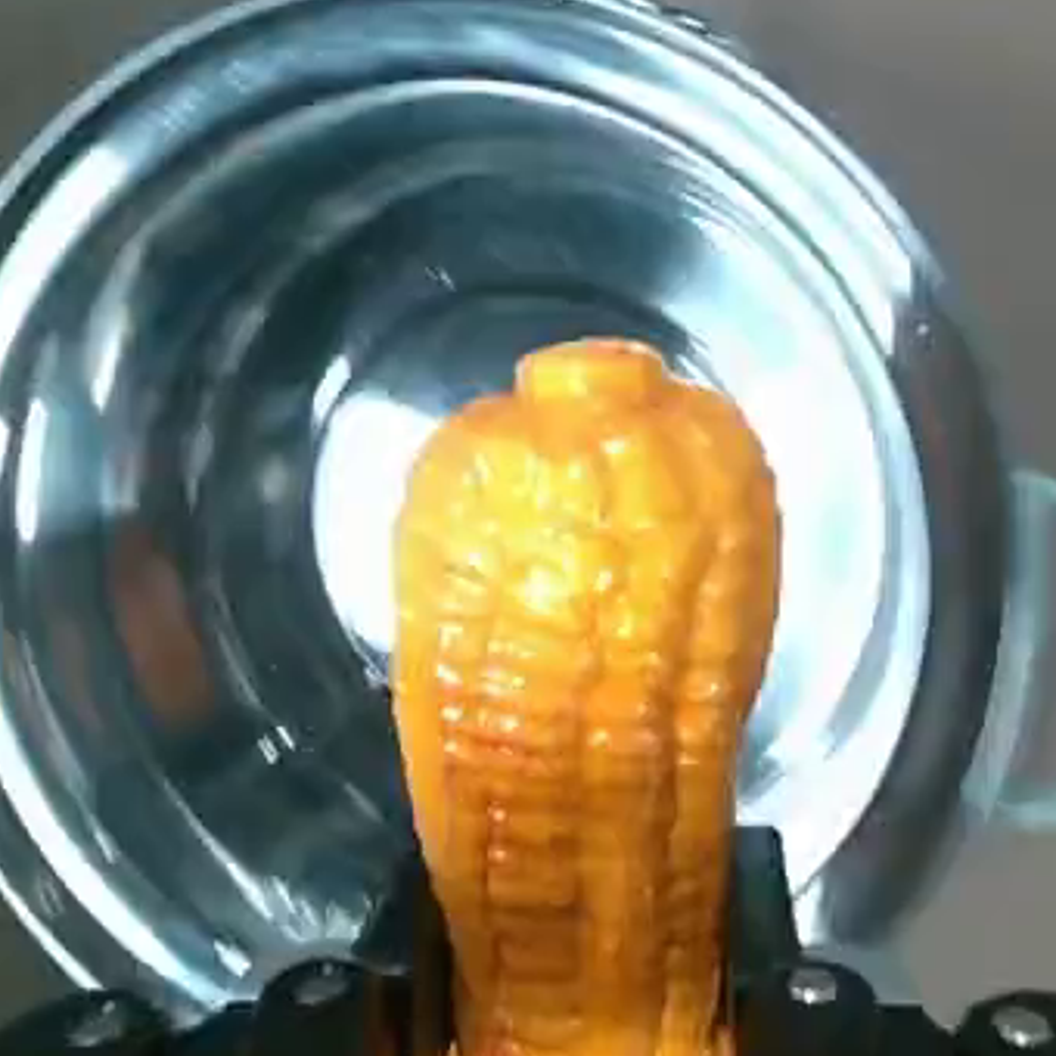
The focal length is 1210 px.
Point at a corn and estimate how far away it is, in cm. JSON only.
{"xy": [588, 523], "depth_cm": 11.3}
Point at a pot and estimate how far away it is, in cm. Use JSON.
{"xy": [610, 197], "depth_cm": 23.9}
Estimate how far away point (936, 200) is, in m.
0.36
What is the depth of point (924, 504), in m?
0.22
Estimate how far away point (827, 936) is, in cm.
23.3
